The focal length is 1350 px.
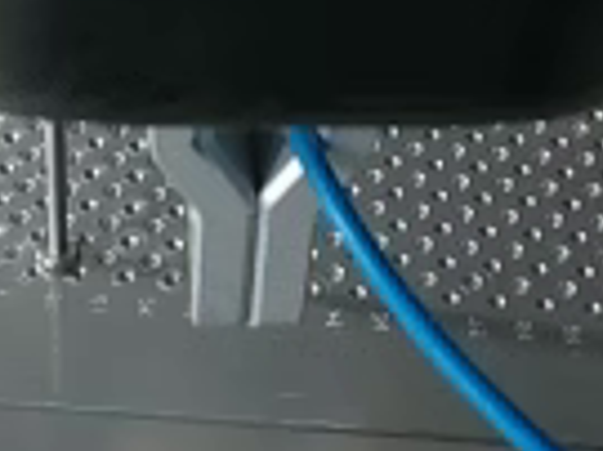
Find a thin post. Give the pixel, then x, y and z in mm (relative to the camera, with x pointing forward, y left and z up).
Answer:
(55,198), at (562, 103, 11)

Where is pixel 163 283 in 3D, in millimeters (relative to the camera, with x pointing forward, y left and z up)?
(584, 60, -25)

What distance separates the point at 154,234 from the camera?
60.1 cm

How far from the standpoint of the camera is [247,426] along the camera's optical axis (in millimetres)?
540

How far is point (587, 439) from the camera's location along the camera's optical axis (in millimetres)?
556

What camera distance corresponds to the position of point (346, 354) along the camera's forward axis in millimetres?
569

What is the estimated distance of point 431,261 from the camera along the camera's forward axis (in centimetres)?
61.1

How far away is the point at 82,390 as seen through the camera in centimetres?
54.2

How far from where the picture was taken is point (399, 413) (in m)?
0.55

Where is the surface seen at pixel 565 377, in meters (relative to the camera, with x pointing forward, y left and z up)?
(0.576, -0.107, -0.063)

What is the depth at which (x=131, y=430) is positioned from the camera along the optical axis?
0.53 m
